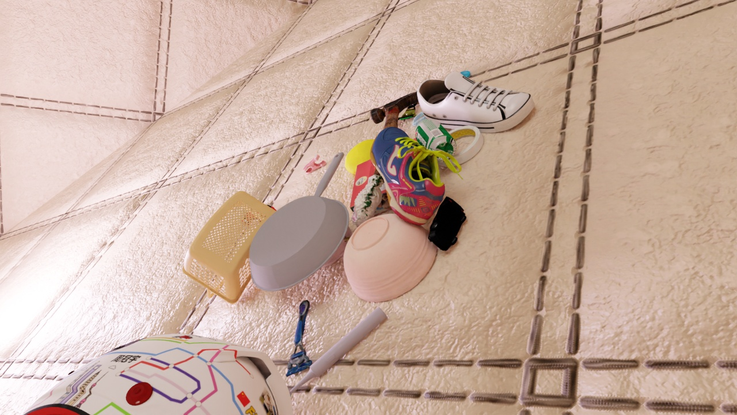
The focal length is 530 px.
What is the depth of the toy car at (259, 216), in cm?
118.8
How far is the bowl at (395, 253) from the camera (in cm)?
81.0
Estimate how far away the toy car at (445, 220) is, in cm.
80.0
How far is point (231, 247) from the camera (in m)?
0.962
